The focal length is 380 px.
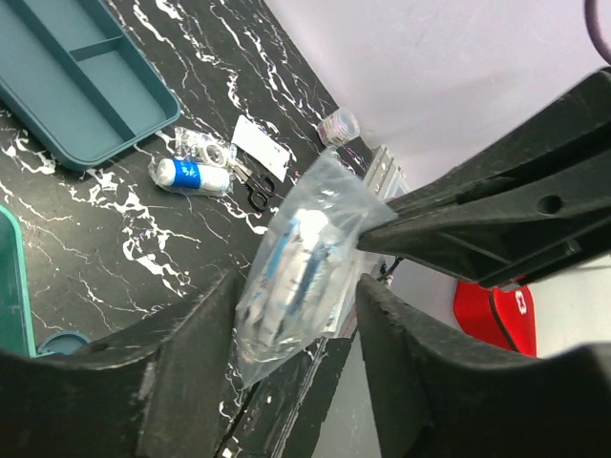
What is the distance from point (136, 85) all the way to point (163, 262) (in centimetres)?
21.7

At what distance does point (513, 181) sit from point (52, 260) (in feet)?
1.181

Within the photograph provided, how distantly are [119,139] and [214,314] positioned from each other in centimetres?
35.9

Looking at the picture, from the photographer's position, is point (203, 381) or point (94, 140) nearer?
point (203, 381)

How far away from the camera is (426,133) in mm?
793

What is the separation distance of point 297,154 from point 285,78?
151 mm

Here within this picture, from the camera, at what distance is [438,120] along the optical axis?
767 millimetres

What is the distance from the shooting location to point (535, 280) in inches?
7.57

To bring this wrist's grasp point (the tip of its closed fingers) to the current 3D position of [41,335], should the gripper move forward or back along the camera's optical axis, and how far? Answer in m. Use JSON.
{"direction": "forward", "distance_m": 0.160}

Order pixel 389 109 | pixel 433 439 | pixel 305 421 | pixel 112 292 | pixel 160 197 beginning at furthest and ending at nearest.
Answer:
pixel 389 109, pixel 305 421, pixel 160 197, pixel 112 292, pixel 433 439

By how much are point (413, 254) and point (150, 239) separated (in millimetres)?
307

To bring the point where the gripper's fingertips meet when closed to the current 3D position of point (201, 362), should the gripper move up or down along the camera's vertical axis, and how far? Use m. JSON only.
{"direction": "down", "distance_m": 0.017}

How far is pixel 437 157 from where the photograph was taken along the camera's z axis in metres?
0.820

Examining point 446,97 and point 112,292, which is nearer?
point 112,292

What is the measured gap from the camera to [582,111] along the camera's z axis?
0.503 ft

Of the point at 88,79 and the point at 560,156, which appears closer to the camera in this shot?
the point at 560,156

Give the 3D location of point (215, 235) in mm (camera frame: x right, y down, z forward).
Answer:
(-103, 4, 462)

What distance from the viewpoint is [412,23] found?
671mm

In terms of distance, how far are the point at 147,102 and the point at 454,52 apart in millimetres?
549

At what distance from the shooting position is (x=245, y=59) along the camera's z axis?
23.71 inches

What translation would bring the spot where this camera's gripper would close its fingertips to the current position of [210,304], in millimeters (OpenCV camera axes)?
(-24, 3, -38)

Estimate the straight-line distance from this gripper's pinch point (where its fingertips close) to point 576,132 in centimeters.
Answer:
13.1

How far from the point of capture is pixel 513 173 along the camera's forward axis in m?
0.165

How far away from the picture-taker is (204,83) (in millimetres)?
524

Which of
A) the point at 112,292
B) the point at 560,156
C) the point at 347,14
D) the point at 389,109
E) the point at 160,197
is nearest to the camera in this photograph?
the point at 560,156

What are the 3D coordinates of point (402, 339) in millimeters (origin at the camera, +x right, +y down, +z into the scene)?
(23, 24, 84)

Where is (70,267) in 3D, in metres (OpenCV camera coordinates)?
(-0.209, 0.033, 0.339)
